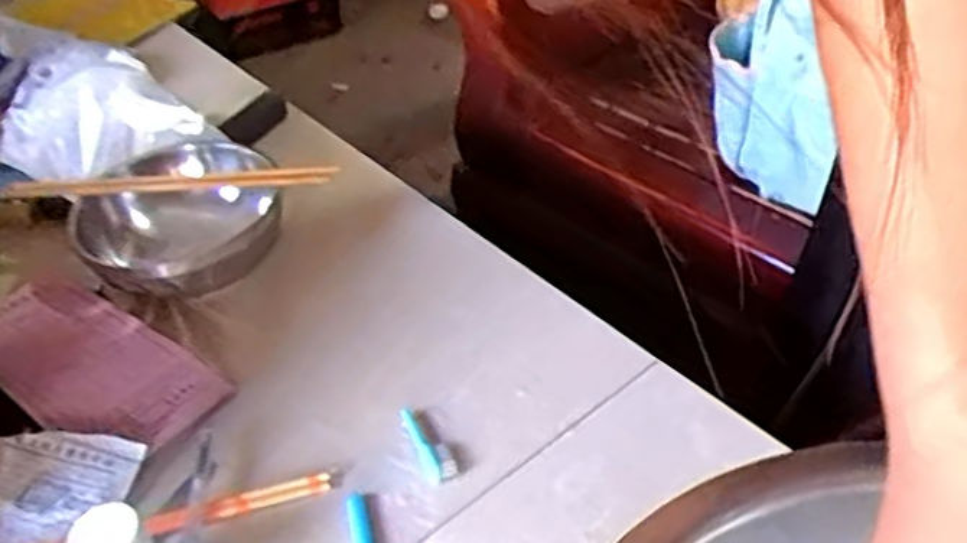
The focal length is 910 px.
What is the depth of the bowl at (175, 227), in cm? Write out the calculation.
Edge pixels: (67, 218), (281, 217)
Real size: about 15.8 cm
Apparent size = sqrt((281 - 67)^2 + (218 - 217)^2) = 214 px
Distance = focal length * real size / apparent size = 910 * 15.8 / 214 = 67.2 cm
